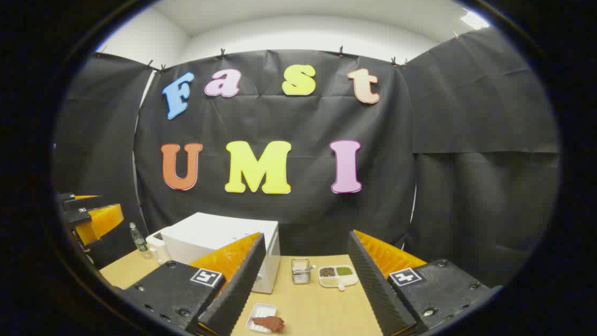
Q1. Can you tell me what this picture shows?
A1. A gripper with two black and orange fingers reaches over a wooden table holding a white boxy appliance and small dishes, with colorful letters on a black curtain behind.

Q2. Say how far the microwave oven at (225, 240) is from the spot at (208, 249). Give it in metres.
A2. 0.077

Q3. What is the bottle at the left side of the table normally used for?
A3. It is normally used for holding a drink such as water.

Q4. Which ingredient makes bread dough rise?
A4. Yeast

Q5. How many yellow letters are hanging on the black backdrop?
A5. Two

